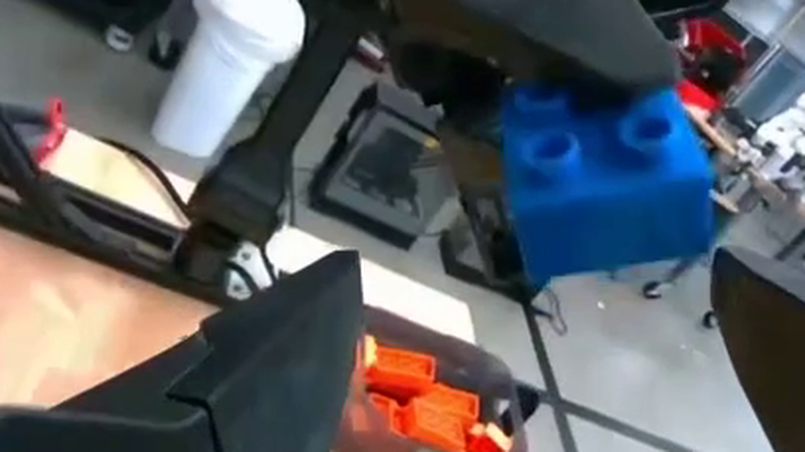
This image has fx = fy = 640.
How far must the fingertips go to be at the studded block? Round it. ~2cm
